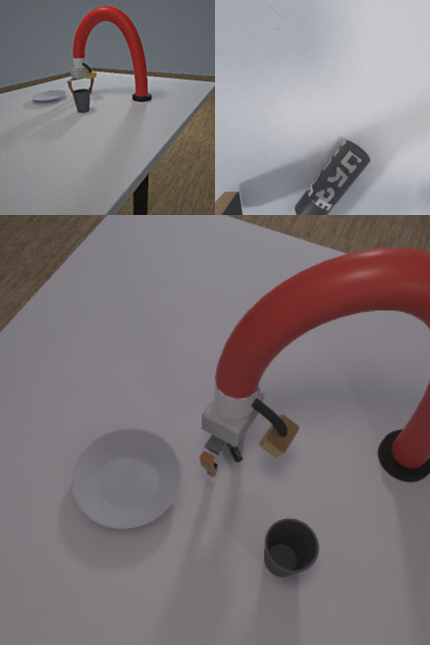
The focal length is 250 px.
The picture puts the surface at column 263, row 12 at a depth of 10.1 cm.
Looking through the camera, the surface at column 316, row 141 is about 11.3 cm away.
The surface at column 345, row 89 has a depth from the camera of 10.7 cm.
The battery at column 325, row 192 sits 10.4 cm from the camera.
